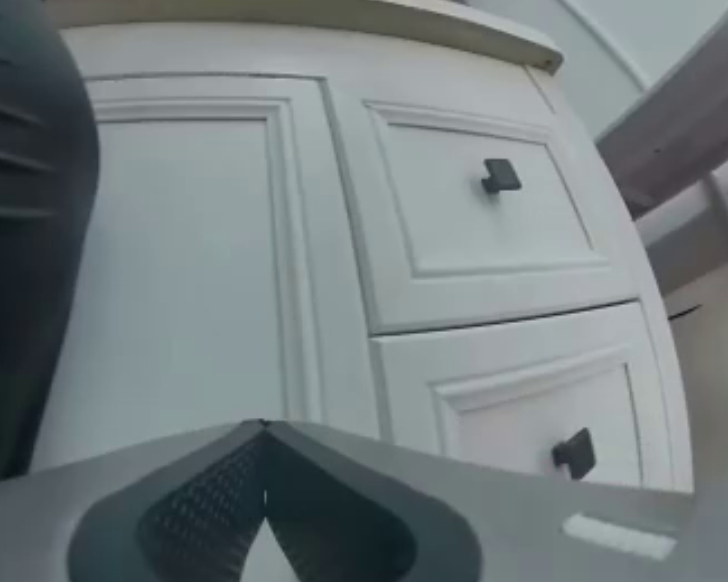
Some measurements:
**Depth to the spot at (x=417, y=289), please. [mm] A rough figure will do.**
223 millimeters, roughly.

**How far off is the spot at (x=160, y=25) from whoever took this picture (mm)? A rough figure will do.**
It's 229 millimeters away.

**What depth would a depth sensor at the camera report for the spot at (x=211, y=363) (mm)? A rough figure will do.**
It's roughly 169 millimeters from the lens.

**please estimate depth for the spot at (x=66, y=7)
[mm] A rough figure will do.**
It's roughly 175 millimeters from the lens.

**farther from camera: the spot at (x=314, y=39) or the spot at (x=413, y=397)?**
The farther one is the spot at (x=314, y=39).

**how far away is the spot at (x=529, y=451) from the camera in this shot
[mm] A rough figure will do.**
Roughly 218 millimeters.

**Next, the distance between the spot at (x=66, y=7) and the spot at (x=160, y=25). [mm] A rough figure will do.**
Estimated: 103 millimeters.

